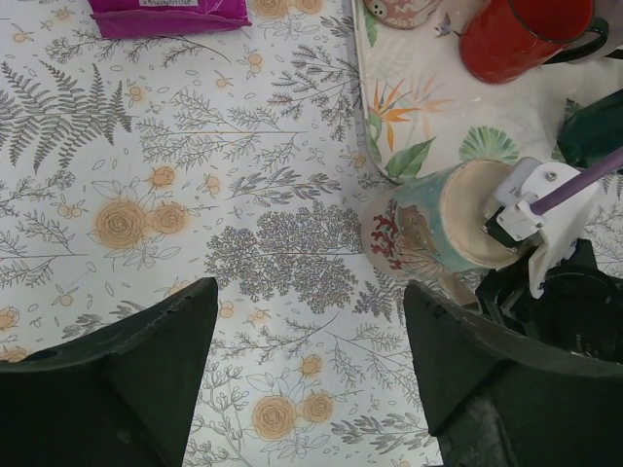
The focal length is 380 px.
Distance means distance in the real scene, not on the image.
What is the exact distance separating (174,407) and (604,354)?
9.54 inches

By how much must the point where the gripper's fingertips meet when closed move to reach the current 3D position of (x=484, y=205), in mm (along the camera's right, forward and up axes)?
(107, 82, 38)

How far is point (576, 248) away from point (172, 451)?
0.264 m

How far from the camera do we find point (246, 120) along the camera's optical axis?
366mm

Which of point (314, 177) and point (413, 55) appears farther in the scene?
point (413, 55)

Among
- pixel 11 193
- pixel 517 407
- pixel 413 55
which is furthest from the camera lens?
pixel 413 55

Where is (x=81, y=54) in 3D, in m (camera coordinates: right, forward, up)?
(-0.211, 0.343, 0.166)

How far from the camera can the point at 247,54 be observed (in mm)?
373

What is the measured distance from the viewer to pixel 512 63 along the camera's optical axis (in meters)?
0.368

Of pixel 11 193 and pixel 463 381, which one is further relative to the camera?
pixel 11 193

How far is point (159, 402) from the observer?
0.093 m

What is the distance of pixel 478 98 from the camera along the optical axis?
0.410 m

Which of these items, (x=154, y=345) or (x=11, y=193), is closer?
(x=154, y=345)

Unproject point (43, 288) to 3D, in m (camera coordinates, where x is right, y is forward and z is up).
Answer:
(-0.228, 0.318, -0.043)

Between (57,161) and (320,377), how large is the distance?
1.001ft

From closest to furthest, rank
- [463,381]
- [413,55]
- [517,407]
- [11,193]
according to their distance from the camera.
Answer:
[517,407]
[463,381]
[11,193]
[413,55]

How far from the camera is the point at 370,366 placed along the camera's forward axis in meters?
0.364

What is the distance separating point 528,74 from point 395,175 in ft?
0.670

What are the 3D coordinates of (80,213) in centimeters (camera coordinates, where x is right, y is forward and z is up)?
(-20.3, 32.9, 2.1)

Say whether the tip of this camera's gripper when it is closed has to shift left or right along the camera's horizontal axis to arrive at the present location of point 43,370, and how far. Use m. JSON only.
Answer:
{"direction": "left", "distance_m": 0.037}

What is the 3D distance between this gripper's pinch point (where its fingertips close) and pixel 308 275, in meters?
0.213

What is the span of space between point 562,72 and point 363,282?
0.341 metres

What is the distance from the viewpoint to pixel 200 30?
352mm

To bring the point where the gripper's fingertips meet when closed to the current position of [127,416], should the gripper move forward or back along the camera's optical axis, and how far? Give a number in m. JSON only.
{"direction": "back", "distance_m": 0.072}

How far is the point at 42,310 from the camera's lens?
0.316 metres

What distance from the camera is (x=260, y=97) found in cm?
37.0

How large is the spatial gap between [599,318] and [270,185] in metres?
0.272
